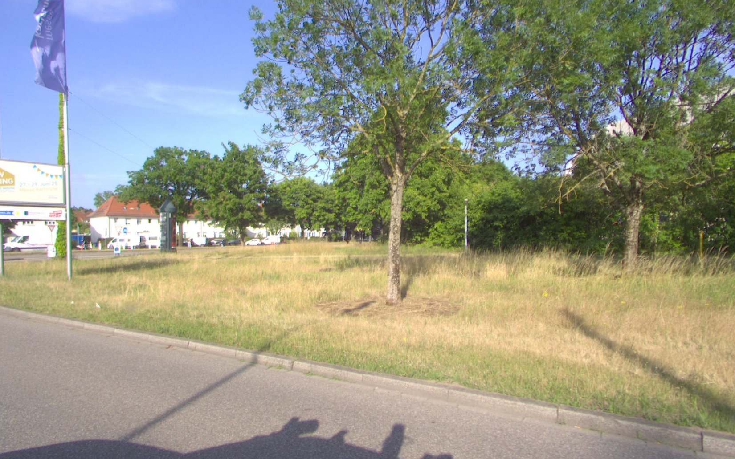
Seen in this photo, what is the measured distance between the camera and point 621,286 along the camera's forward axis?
414 inches

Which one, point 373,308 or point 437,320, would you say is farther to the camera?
point 373,308

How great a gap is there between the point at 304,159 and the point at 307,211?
4211 centimetres

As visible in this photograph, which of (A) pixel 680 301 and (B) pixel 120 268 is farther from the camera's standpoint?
(B) pixel 120 268

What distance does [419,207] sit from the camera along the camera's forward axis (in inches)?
1245

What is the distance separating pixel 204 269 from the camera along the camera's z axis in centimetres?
1973

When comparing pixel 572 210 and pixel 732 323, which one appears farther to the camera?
pixel 572 210

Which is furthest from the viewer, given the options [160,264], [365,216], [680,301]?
[365,216]

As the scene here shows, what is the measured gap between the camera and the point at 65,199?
16981 mm

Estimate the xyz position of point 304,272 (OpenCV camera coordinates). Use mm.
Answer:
(-2620, 1731, 18046)

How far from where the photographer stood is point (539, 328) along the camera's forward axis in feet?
25.8

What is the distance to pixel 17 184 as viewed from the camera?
51.6 ft

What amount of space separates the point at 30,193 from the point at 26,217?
88cm

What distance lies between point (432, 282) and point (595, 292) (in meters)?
4.82

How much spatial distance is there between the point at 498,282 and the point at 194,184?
53.4m

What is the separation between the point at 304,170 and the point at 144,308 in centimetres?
600

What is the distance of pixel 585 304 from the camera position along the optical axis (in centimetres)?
933

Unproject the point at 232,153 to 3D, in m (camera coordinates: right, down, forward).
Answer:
(-14.62, -7.90, 46.86)

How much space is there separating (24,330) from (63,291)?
6.24 meters

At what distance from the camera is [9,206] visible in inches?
611

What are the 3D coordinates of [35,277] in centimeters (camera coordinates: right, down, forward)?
(-1368, 189, 1739)

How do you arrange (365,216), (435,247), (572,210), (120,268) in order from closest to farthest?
(120,268) → (572,210) → (435,247) → (365,216)

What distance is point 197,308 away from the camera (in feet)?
31.4
